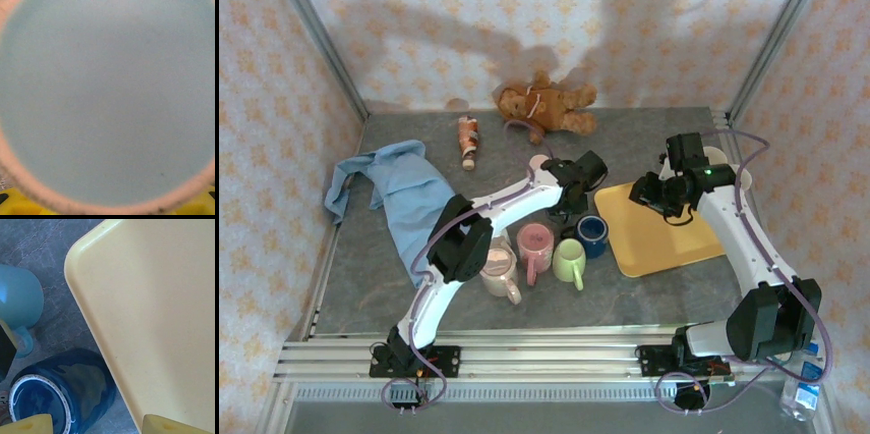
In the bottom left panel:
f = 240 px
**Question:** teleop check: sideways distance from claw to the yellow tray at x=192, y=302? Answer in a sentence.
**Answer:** The TCP must translate sideways to align with the yellow tray at x=192, y=302, by 9.1 centimetres to the right.

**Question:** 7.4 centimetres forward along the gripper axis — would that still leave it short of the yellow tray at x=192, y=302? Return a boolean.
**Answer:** true

